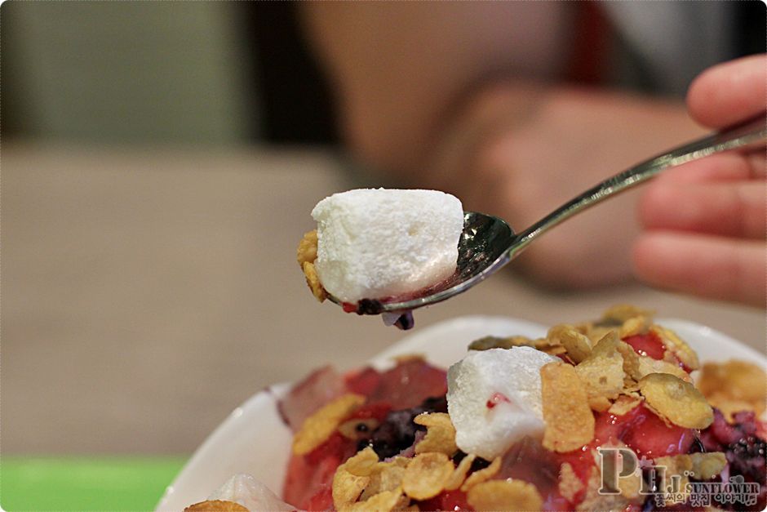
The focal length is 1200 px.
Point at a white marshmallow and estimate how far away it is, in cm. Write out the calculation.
Location: (385, 241)
Edges: (316, 254), (462, 228)
Size in the image = √((462 - 316)² + (254 - 228)²) = 148 px
True size ≈ 3.3 cm
Distance from the camera = focal length · true size / size in the image = 1200 · 3.3 / 148 = 26.8 cm
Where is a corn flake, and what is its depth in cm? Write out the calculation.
Location: (565, 408)
Edges: (558, 362), (571, 450)
Size in the image = √((571 - 558)² + (450 - 362)²) = 89 px
True size ≈ 2.0 cm
Distance from the camera = focal length · true size / size in the image = 1200 · 2.0 / 89 = 27.0 cm
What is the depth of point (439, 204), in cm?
27.8
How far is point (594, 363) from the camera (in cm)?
27.8
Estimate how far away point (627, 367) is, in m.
0.283
